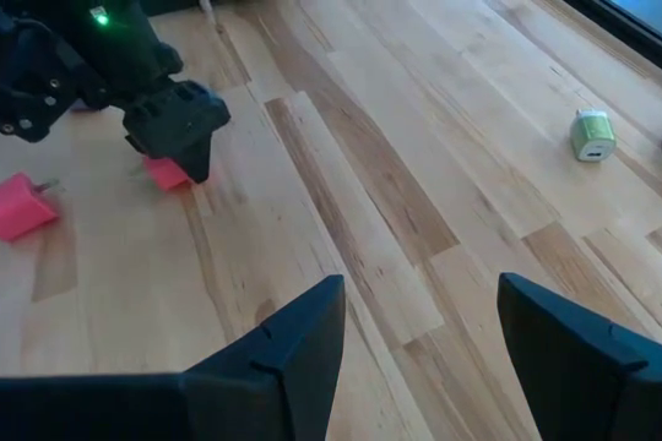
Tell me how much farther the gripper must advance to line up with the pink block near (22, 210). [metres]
Around 0.19 m forward.
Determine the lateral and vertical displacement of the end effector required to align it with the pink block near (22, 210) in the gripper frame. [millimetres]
Move the gripper 295 mm left and 44 mm down.
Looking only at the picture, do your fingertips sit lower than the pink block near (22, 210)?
Yes.
